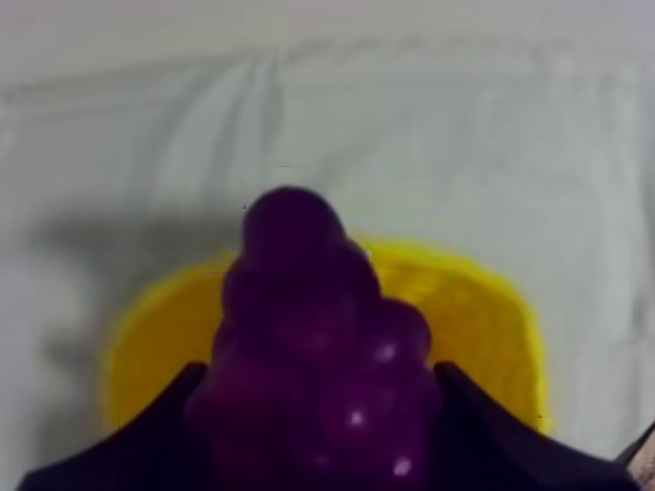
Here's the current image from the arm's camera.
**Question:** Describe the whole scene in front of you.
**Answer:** A glossy, dark purple cluster resembling a bunch of grapes fills the lower middle of the view, with dark gripper fingers on either side. Behind it is a rounded yellow object or patch, partly hidden by the cluster. The background is a pale, wrinkled cloth with a soft shadow on the left.

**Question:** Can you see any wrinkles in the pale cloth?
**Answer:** Yes, it has visible creases.

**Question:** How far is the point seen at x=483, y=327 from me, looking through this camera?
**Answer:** 9.9in.

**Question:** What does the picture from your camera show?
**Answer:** It shows a purple, bunched object that looks like grapes held close to the camera between dark gripper fingers, with a yellow rounded shape on pale cloth behind it.

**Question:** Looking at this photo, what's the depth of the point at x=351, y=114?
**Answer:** 14.4in.

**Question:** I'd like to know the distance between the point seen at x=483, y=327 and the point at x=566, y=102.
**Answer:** 9.1in.

